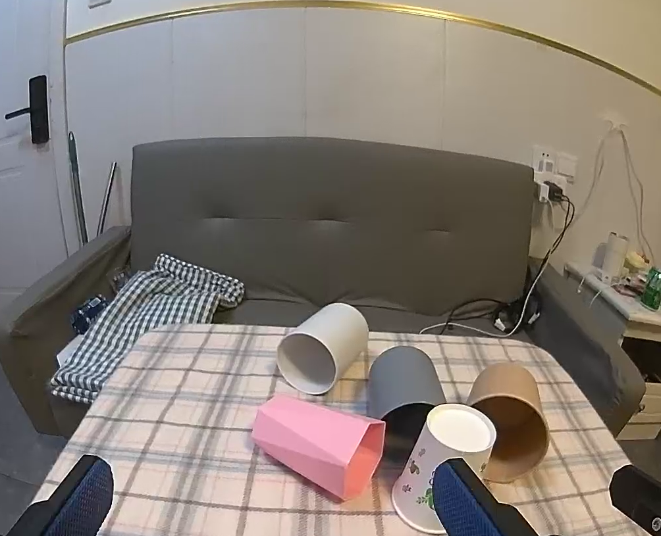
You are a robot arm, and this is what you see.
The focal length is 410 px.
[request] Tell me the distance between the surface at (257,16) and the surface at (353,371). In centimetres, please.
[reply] 104.9 cm
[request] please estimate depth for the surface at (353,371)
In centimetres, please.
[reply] 45.6 cm
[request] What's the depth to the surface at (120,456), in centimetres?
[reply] 29.0 cm
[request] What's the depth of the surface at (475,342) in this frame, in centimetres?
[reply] 55.1 cm
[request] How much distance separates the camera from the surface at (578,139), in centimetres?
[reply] 109.1 cm
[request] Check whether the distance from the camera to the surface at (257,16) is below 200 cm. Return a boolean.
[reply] True
